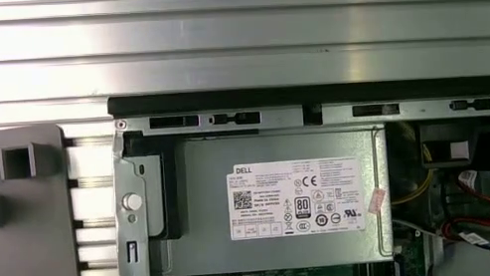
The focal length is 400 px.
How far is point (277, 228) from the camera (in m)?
0.224
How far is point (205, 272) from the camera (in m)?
0.223
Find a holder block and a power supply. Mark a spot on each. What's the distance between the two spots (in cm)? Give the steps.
Holder block: at (5, 249), depth ≈ 37.0 cm
Power supply: at (271, 209), depth ≈ 22.5 cm
Offset in the image plane ≈ 24.0 cm
Depth offset = 37.0 - 22.5 = 14.5 cm
Distance = √(offset in the image plane² + depth offset²) = √(24.0² + 14.5²) = 28.0 cm
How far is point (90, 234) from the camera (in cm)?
37.8
